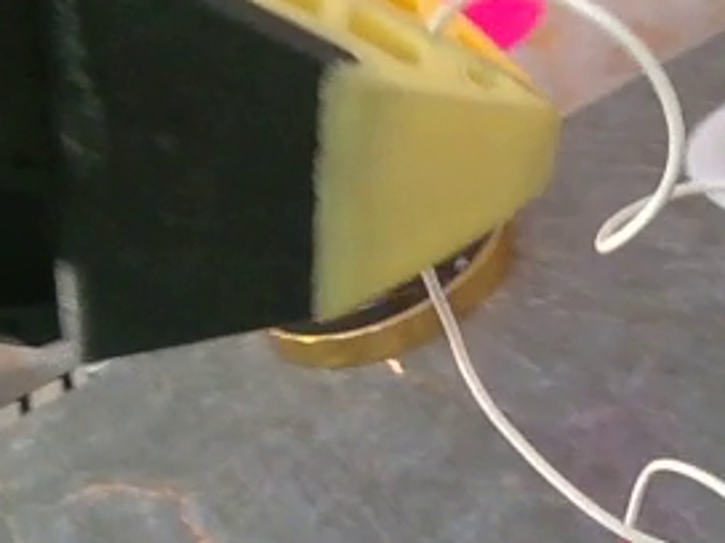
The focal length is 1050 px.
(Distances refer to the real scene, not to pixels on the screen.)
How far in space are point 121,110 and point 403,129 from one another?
3.2 centimetres

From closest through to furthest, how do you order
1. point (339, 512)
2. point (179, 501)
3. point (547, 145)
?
point (547, 145) → point (339, 512) → point (179, 501)

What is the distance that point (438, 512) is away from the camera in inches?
17.54

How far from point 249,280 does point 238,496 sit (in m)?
0.389

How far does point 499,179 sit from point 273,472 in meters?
0.390

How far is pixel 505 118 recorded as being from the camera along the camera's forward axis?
13.5 cm

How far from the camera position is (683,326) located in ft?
1.559

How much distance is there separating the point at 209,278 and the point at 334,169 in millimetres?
22

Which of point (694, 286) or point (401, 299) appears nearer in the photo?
point (694, 286)

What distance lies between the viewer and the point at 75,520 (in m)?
0.541

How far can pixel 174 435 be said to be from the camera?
22.19 inches

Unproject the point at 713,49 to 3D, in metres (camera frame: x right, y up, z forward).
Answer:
(0.229, 0.145, 0.666)

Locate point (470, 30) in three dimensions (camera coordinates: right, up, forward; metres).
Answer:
(0.016, 0.034, 0.149)

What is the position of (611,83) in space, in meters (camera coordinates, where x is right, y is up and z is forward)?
(0.185, 0.139, 0.762)

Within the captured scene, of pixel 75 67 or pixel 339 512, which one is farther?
pixel 339 512

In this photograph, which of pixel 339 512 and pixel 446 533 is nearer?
pixel 446 533

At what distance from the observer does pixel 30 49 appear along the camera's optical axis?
0.125 meters

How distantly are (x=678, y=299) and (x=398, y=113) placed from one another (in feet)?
1.306

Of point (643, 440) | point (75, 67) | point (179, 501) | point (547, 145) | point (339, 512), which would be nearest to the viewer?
point (75, 67)

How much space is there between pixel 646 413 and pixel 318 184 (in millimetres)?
350

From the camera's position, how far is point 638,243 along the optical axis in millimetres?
537

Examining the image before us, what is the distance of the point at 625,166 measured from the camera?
0.599m

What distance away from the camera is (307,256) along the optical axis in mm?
130
